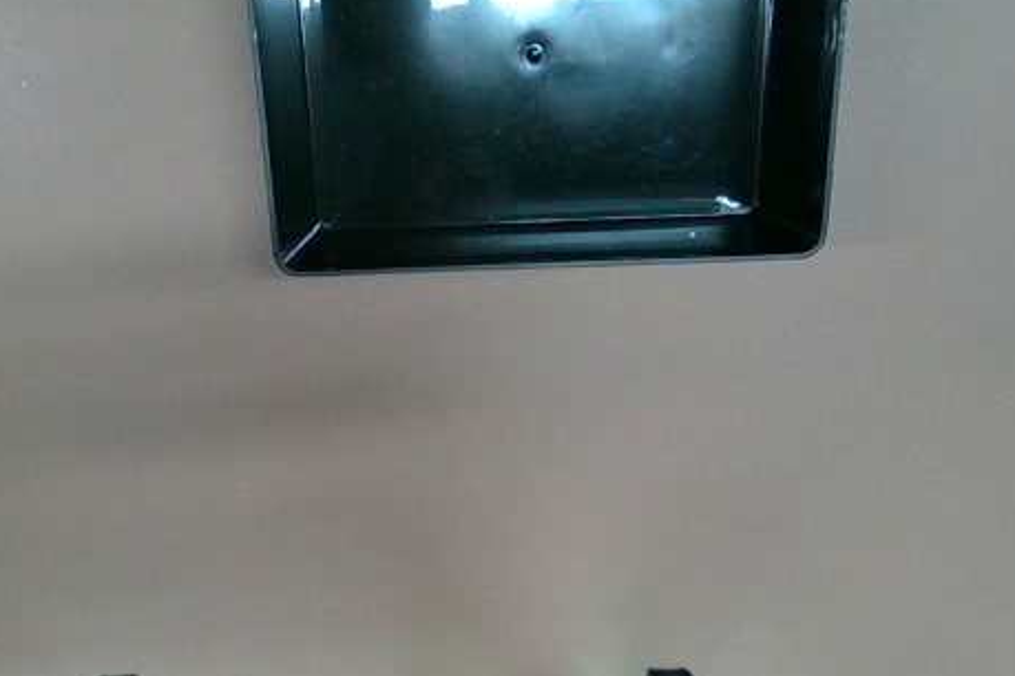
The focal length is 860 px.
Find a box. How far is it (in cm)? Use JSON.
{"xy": [803, 62], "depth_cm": 51.5}
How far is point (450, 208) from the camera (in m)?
0.599
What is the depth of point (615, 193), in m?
0.591
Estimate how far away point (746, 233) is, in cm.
56.2
